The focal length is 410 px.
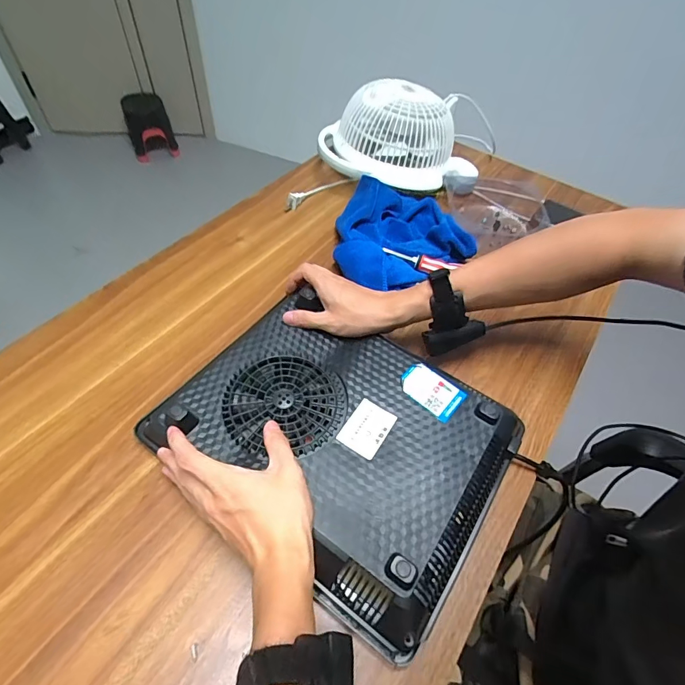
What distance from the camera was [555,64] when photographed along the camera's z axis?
0.585 m

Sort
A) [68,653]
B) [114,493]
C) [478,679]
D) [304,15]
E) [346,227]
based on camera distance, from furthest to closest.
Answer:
[304,15]
[346,227]
[478,679]
[114,493]
[68,653]

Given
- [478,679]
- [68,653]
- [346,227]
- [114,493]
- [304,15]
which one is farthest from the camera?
[304,15]

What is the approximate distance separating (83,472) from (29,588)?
0.339 ft

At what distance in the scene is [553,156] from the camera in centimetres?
86.6

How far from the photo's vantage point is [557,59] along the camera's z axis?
568 millimetres

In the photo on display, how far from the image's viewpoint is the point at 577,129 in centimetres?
77.3

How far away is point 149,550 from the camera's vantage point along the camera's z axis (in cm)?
38.2

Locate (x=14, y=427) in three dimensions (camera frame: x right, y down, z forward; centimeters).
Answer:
(-36.1, 9.3, 45.0)

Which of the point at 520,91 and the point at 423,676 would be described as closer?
the point at 423,676

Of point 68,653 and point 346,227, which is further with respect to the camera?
point 346,227

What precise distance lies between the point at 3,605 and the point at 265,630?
0.860 feet

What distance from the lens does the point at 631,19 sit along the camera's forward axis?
19.95 inches

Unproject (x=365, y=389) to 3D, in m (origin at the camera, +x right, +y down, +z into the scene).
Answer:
(0.024, 0.051, 0.438)

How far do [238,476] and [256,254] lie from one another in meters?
0.400

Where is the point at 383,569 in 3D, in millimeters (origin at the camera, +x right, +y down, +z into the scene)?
(33, 187, 336)

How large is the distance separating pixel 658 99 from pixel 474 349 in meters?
0.583

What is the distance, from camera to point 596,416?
597 millimetres

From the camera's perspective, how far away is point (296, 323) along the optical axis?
19.52 inches

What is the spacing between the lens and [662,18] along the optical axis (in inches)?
19.96

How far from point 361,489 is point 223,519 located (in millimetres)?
122

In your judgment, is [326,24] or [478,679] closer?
[478,679]

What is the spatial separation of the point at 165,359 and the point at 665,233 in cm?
54.2
